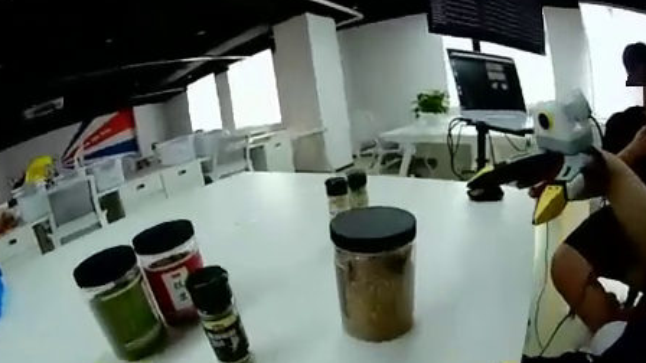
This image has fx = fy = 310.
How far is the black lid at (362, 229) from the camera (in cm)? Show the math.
Physical size ≈ 7.8 cm
Endpoints: (330, 229), (416, 229)
Size in pixels = 416 − 330 = 86 px
Depth = focal length × physical size ÷ size in pixels = 310 × 7.8 ÷ 86 = 28.1 cm
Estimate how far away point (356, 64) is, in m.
4.836
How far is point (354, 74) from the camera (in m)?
4.938
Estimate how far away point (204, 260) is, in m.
0.541
